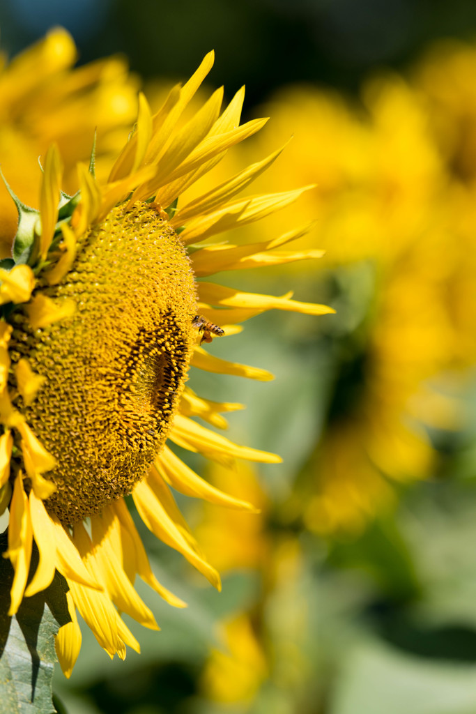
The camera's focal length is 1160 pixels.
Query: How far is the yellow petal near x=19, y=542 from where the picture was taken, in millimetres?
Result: It's 465 mm away.
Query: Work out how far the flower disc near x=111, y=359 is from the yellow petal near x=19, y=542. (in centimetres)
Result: About 8.7 cm apart.
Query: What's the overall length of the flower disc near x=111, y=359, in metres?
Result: 0.141 m or so.
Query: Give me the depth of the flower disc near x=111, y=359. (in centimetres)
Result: That's 49.8 cm.
